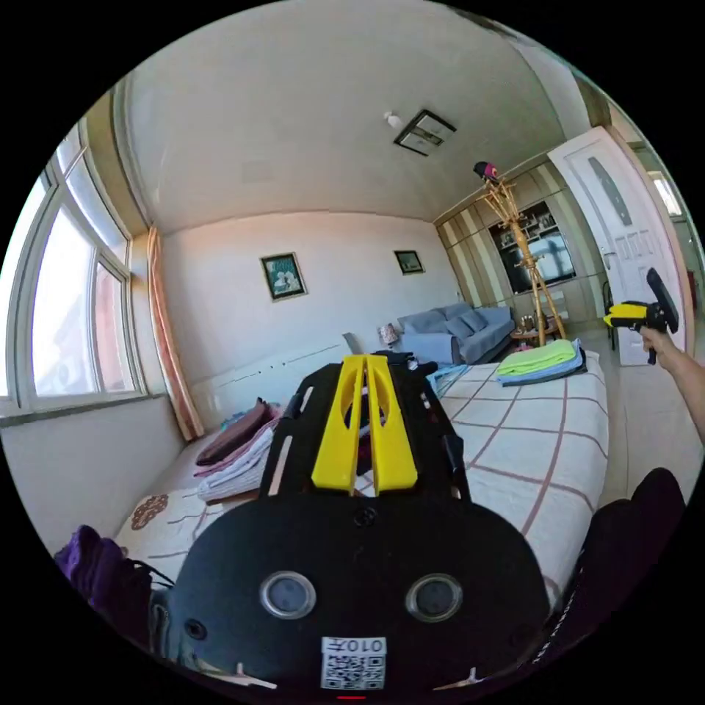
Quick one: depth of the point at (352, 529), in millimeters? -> 44
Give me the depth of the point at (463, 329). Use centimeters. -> 349.5
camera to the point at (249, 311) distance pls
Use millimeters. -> 2531
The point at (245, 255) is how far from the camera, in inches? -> 100.0
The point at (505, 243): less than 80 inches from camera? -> no
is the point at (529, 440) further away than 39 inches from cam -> no
